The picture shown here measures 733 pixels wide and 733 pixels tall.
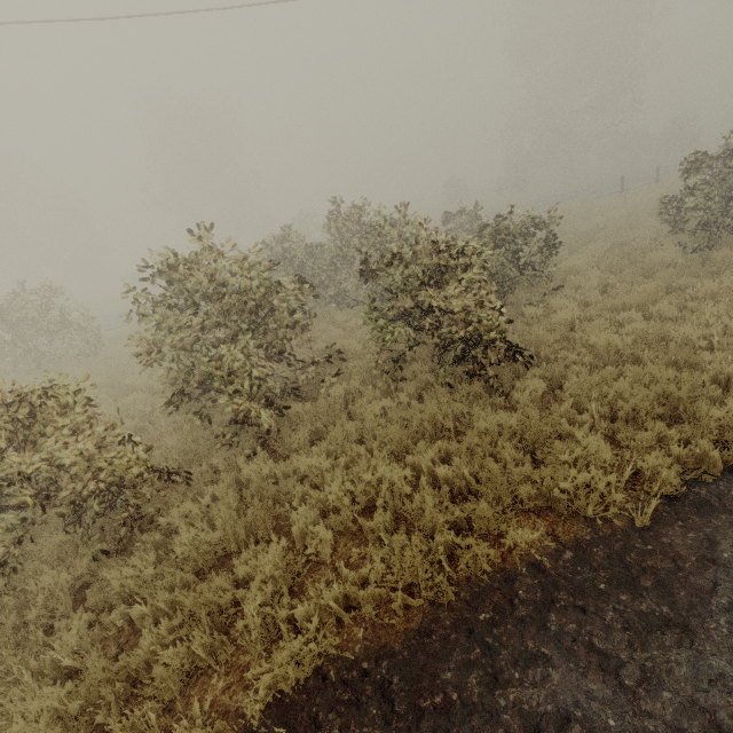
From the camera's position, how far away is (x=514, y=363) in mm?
6512

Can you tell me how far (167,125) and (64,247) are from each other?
22.4 meters

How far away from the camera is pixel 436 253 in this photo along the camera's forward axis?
664 cm

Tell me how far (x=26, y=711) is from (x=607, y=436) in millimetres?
7204

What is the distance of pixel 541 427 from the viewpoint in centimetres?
507

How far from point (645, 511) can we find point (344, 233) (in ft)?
36.5

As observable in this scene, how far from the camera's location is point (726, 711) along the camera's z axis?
2672 millimetres

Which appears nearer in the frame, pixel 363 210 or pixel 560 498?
pixel 560 498

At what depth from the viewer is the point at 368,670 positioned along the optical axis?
3.38 m

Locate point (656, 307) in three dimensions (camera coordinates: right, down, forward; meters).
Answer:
(5.96, -1.21, 7.52)

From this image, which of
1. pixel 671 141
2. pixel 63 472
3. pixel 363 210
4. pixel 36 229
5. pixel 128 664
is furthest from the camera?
pixel 36 229

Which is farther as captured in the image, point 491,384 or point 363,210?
point 363,210

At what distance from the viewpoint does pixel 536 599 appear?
3.59m

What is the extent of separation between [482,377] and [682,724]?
15.9ft

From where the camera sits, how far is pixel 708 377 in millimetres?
5555

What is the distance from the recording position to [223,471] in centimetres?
647

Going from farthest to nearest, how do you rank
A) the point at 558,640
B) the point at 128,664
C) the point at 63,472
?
the point at 63,472, the point at 128,664, the point at 558,640
